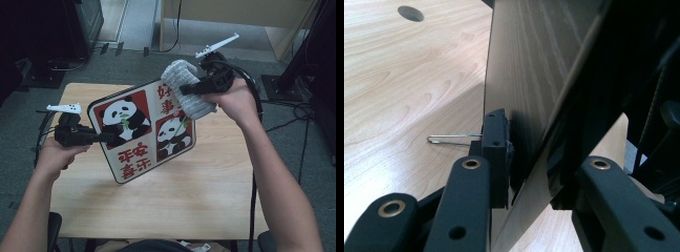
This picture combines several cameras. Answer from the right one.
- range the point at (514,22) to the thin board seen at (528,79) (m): 0.07
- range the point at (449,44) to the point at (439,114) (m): 0.18
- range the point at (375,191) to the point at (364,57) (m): 0.20
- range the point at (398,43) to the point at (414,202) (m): 0.38
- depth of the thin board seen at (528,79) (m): 0.09
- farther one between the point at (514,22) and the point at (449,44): point at (449,44)
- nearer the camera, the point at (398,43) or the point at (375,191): point at (375,191)
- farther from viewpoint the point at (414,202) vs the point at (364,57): point at (364,57)
